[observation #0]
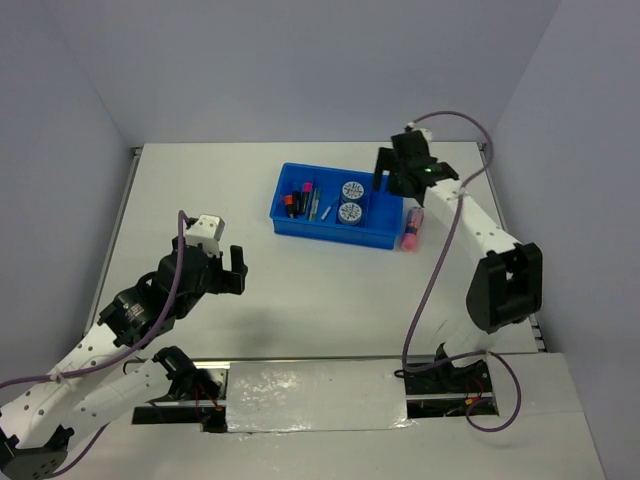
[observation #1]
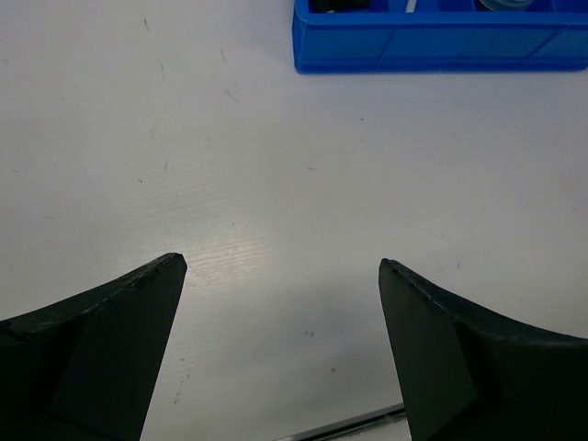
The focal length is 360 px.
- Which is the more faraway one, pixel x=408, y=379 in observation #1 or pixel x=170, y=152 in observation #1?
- Pixel x=170, y=152 in observation #1
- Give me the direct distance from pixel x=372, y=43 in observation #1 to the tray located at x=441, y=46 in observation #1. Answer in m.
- 0.072 m
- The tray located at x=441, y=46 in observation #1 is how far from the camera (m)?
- 0.350 m
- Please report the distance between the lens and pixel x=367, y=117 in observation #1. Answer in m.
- 0.377 m
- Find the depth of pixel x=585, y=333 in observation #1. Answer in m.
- 0.359 m
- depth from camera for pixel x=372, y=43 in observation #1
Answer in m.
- 0.338 m
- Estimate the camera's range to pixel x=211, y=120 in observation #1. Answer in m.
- 0.362 m
